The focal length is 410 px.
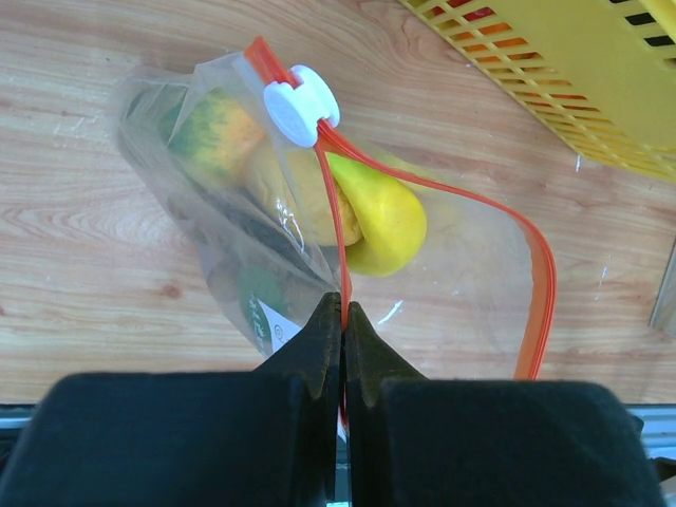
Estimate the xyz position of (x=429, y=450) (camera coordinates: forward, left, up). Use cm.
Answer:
(3.1, -0.6, -1.5)

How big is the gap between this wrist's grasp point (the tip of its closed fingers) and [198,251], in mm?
242

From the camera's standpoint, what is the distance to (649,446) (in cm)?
59.4

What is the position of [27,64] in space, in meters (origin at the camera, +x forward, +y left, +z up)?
(0.289, 0.224, 0.136)

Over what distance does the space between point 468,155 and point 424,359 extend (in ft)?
0.714

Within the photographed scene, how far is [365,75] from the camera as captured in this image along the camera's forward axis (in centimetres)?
34.7

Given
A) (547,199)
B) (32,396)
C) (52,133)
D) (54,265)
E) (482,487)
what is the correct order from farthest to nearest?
1. (547,199)
2. (32,396)
3. (54,265)
4. (52,133)
5. (482,487)

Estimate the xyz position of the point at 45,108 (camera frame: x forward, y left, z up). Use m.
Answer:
(0.299, 0.219, 0.109)

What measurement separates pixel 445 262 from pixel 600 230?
190 millimetres

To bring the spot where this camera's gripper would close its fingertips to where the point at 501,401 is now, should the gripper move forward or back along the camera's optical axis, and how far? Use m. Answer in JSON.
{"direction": "back", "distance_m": 0.116}

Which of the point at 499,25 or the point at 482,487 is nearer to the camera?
the point at 482,487

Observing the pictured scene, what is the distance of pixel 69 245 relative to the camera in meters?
0.330

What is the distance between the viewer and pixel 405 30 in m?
0.343

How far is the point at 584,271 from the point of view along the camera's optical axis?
46.7 cm

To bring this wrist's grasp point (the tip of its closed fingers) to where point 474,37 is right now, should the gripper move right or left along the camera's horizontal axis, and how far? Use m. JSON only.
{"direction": "right", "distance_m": 0.097}

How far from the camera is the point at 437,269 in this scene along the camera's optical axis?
1.376ft

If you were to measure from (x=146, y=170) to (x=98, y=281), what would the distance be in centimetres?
10.4

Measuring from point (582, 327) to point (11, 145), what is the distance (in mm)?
590

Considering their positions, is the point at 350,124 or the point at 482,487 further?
the point at 350,124

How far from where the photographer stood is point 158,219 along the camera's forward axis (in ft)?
1.116

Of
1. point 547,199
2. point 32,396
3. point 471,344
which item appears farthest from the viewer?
point 471,344

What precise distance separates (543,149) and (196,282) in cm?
35.6

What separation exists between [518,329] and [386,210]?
0.338 m

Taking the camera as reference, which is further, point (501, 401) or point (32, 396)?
point (32, 396)

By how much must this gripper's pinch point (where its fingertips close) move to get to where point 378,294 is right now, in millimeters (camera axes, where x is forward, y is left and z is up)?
(261, -35, -18)

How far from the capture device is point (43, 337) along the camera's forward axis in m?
0.346

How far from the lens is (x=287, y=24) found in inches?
12.64
